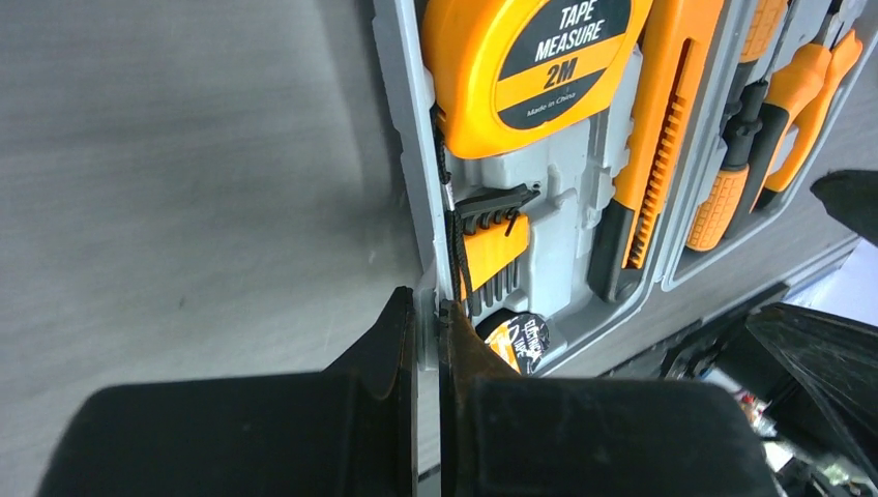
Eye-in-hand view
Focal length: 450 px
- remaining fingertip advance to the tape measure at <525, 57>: 0.015 m
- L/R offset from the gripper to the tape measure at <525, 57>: right 0.023 m
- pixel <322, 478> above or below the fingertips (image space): below
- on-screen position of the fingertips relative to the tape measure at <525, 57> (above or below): below
